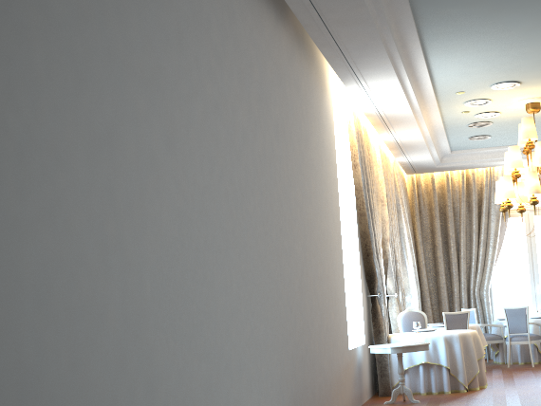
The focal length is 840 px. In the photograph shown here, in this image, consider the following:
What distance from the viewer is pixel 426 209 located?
18.3 meters

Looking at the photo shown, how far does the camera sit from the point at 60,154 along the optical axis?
3742 mm

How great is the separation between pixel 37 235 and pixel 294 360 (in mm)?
4486

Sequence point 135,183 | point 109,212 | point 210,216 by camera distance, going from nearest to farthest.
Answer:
point 109,212, point 135,183, point 210,216

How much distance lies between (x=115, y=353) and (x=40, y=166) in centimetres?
105

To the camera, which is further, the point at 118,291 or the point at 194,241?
the point at 194,241

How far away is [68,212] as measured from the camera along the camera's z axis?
3.77 m

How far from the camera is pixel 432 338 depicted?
38.9ft

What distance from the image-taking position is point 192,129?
5.46m

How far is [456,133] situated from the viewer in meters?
15.3

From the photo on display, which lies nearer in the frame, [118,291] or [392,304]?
[118,291]

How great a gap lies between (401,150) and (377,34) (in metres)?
6.82

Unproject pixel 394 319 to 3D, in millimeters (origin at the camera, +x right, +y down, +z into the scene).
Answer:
(2146, 2015, 14477)

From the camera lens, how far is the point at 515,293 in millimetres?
23991

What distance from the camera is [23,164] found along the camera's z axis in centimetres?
344

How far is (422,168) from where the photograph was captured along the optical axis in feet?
57.3

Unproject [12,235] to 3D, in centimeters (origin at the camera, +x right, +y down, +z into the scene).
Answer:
(-99, 13, 332)

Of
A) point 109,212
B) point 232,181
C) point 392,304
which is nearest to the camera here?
point 109,212

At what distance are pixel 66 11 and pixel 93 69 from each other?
0.32m

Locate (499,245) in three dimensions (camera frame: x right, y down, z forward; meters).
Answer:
(4.90, 0.90, 17.75)

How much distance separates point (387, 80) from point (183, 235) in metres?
5.85

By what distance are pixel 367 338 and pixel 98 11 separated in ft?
28.4

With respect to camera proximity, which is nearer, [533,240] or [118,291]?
[118,291]
